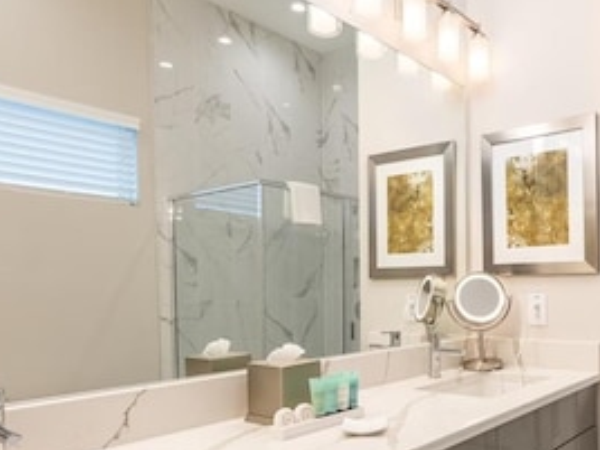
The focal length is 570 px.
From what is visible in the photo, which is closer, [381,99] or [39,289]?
[39,289]

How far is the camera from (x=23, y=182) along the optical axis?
1.21m

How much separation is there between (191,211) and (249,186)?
0.20 meters

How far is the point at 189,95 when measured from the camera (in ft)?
4.78

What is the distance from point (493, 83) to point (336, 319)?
1.15 m

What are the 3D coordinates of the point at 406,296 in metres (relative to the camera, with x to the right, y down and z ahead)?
(0.39, 0.26, 1.98)

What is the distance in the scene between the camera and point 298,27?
5.67 ft

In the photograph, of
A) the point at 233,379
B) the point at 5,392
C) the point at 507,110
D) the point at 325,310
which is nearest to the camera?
the point at 5,392

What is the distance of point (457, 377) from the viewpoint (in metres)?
1.90

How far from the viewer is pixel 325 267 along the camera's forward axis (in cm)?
175

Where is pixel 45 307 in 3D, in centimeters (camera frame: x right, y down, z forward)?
(-45, 17, 121)

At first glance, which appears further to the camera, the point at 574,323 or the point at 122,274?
the point at 574,323

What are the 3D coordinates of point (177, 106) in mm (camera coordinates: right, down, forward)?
(-247, -256, 1434)

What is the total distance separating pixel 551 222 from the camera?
6.35 feet

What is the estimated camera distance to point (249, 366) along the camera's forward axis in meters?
1.40

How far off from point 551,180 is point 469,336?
67 centimetres

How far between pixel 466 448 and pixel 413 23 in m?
1.46

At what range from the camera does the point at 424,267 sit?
2.05 metres

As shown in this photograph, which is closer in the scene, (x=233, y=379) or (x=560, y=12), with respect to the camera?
(x=233, y=379)

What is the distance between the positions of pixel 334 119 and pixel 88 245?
0.82 m

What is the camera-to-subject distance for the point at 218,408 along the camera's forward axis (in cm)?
138

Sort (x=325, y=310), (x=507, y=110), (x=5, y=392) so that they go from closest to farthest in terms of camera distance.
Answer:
(x=5, y=392), (x=325, y=310), (x=507, y=110)

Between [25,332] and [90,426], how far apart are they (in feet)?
0.69
